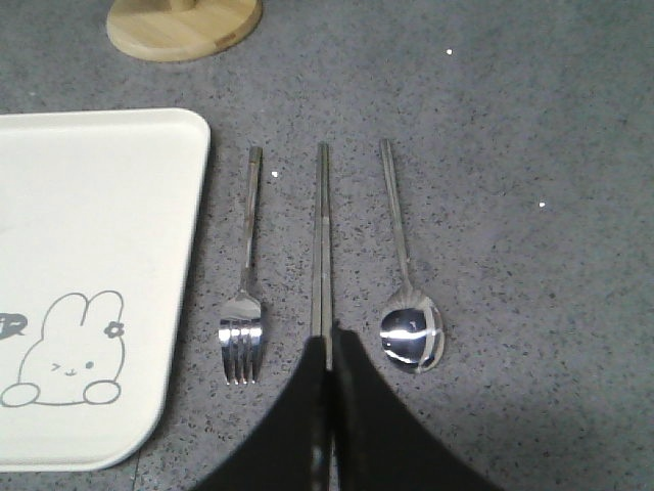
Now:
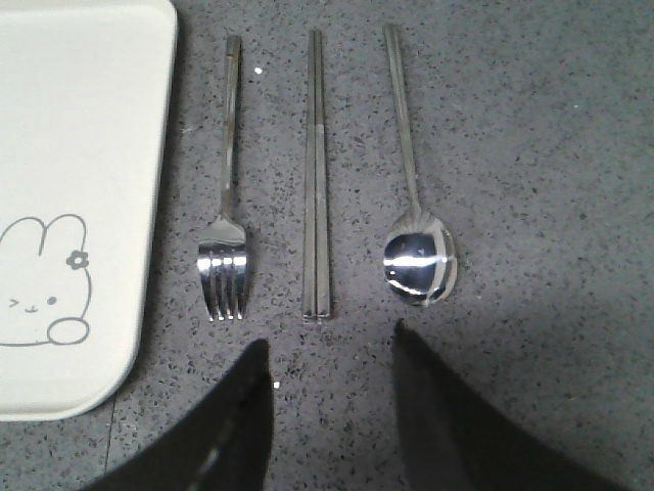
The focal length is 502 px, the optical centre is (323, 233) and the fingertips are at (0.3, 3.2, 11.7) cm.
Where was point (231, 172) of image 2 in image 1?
[250, 256]
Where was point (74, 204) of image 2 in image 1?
[114, 282]
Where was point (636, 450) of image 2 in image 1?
out of view
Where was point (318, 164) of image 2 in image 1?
[324, 249]
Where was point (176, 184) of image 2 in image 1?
[202, 266]
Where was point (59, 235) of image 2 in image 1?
[100, 308]
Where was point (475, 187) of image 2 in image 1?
[458, 270]
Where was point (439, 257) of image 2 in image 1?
[429, 330]
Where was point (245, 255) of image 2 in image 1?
[260, 326]
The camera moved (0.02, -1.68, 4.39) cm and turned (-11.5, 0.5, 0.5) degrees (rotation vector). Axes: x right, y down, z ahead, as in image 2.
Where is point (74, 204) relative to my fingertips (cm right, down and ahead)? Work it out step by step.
Same point in image 1: (114, 282)
Lens distortion: small
With the camera's turn undone = (114, 282) rotated by (11.5, -0.5, -0.5) degrees = (109, 183)
Parallax in x = 109 - 74 = 35 px
Pixels from centre = 109 - 323 = -214 px
Depth = (focal length * move right - pixels from centre * move ahead) / parallax = (502 * 0.02 - (-214) * 4.39) / 35 = (10.04 - (-939.46)) / 35 = 949.5 / 35 = 27.1 cm
Right of the camera = (x - centre x) * depth / focal length = (74 - 323) * 27.1 / 502 = -13.4 cm
Down from the camera = (y - centre y) * depth / focal length = (204 - 233) * 27.1 / 502 = -1.6 cm
From the fingertips = (right, down, depth) - fingertips = (-13.4, -1.6, 27.1) - (0.3, 3.2, 11.7) = (-13.7, -4.8, 15.4) cm
Would closing now pinch that exact spot? no
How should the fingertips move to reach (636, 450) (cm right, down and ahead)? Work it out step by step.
Same point in image 1: out of view, so can't triangulate
Estimated depth: about 21.9 cm
Right of the camera: about 13.5 cm
Down from the camera: about 9.4 cm
From the fingertips = (right, down, depth) - fingertips = (13.5, 9.4, 21.9) - (0.3, 3.2, 11.7) = (13.2, 6.2, 10.2) cm
Would closing now pinch that exact spot? no
